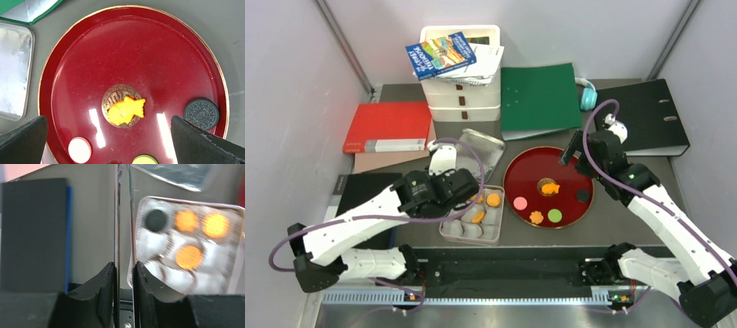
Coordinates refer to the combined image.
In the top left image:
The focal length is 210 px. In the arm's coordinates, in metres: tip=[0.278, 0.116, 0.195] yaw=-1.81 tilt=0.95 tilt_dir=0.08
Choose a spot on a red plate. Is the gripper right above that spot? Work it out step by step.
Red plate: pixel (156, 53)
Going straight down, the gripper lands at: (157, 106)
Offset right in the image ≈ -0.001 m
Offset up in the image ≈ 0.079 m
Image right, in the arm's axes = (cos(yaw), sin(yaw)) = (cos(-1.81), sin(-1.81)) = (-0.237, -0.972)
Image up, in the arm's axes = (-sin(yaw), cos(yaw)) = (0.972, -0.237)
Move = offset right × image right + offset up × image up = -0.001 × (-0.237, -0.972) + 0.079 × (0.972, -0.237) = (0.077, -0.018) m
Goal = tip + move = (0.278, 0.116) + (0.077, -0.018) = (0.355, 0.098) m
Distance to move = √(0.077² + (-0.018)²) = 0.079 m
Lined up (within 0.02 m)? 0.079 ≥ 0.02, so no
